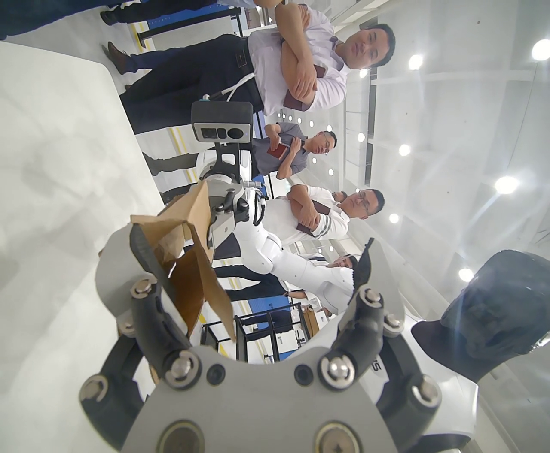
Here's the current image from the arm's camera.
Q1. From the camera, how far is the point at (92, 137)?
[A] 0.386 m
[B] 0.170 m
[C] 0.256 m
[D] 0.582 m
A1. [A]

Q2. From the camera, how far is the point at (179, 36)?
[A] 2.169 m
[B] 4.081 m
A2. [A]

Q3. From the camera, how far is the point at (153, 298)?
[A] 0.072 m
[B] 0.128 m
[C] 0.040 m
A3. [A]

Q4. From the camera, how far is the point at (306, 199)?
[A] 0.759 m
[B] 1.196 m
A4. [B]

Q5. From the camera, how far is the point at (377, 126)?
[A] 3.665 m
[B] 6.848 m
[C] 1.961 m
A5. [A]

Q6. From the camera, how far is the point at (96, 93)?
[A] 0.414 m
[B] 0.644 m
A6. [A]

